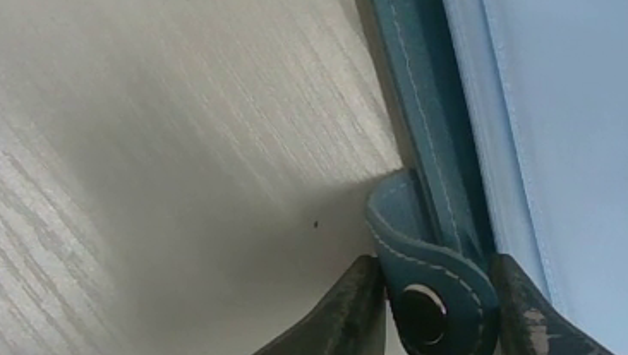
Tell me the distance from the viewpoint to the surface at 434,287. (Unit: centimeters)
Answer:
12.2 centimeters.
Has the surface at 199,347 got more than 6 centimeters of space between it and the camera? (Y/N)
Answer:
Y
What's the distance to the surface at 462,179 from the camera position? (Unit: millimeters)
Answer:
About 146 millimeters.
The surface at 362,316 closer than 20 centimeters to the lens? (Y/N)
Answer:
Y
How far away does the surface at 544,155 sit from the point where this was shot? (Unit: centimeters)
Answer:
Somewhere near 14.5 centimeters.
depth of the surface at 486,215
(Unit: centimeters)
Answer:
Maybe 14.7 centimeters.
